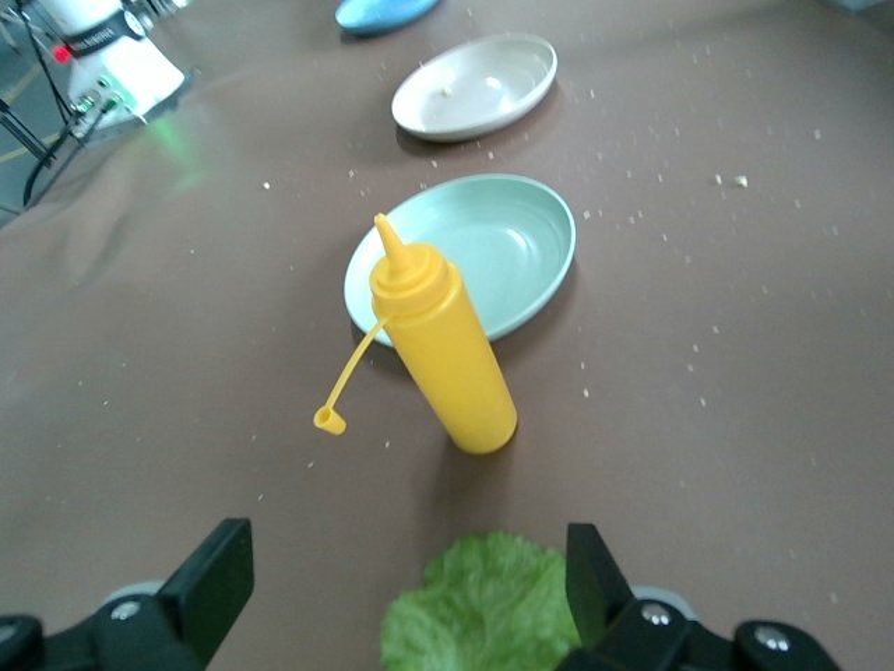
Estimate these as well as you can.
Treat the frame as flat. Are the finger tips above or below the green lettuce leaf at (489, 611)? Above
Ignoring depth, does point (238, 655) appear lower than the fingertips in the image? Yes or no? Yes
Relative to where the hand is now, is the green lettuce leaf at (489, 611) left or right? Right
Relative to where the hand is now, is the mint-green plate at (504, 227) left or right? Right
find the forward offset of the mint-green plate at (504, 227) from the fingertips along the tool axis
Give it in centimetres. 32.8 centimetres
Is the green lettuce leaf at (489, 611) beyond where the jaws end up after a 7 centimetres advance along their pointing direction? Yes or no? Yes
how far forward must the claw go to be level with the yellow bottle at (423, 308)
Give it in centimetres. 9.9 centimetres
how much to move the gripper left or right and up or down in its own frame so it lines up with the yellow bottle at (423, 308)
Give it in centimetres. Left by 0.1 centimetres; up by 6.3 centimetres
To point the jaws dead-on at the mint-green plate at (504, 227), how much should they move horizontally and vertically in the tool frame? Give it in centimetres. Right by 6.2 centimetres; up by 12.0 centimetres
